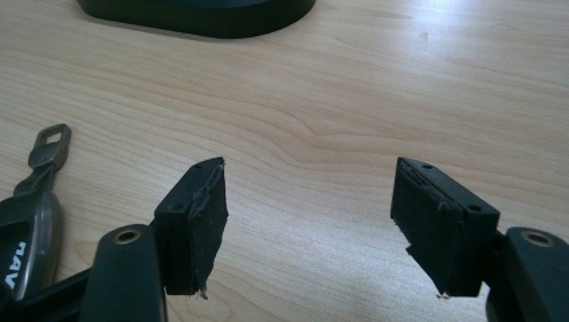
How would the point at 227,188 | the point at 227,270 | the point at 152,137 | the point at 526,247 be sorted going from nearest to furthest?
1. the point at 526,247
2. the point at 227,270
3. the point at 227,188
4. the point at 152,137

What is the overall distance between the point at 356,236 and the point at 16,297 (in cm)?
16.9

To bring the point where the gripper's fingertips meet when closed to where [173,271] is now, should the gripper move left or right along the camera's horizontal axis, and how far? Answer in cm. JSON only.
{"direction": "left", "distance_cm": 3.6}

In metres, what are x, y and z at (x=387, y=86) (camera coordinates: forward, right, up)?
(0.218, 0.077, 0.056)

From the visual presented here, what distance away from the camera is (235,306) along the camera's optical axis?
0.141 metres

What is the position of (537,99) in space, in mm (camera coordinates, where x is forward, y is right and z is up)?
(198, 173, 42)

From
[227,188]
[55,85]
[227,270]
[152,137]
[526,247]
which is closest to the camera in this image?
[526,247]

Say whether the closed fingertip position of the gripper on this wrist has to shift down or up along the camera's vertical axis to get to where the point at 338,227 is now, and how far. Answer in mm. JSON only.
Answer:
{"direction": "down", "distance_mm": 30}

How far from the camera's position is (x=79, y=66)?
0.270 metres

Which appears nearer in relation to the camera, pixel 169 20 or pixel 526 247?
pixel 526 247

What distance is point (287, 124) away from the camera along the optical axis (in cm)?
20.5

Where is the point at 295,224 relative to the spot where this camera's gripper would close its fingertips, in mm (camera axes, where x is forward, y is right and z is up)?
(50, -2, -29)

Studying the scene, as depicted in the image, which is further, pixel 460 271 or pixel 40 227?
pixel 40 227

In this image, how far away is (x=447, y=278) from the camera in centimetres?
7.2

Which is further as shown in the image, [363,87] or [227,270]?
[363,87]

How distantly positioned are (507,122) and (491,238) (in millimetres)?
163

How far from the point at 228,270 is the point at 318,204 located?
6.1 centimetres

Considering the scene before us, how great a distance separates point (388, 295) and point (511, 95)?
0.168 m

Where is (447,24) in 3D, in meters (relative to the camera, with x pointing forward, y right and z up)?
(0.256, 0.145, 0.120)

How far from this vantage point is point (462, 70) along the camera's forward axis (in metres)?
0.222

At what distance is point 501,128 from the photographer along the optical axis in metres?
0.188

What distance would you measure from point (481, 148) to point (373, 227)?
0.293 ft

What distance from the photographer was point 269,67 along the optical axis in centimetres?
24.3

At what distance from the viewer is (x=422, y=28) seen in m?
0.256

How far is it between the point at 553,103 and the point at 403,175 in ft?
0.599

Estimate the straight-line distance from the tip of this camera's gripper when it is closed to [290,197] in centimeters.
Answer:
6.2

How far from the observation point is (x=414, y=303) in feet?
0.444
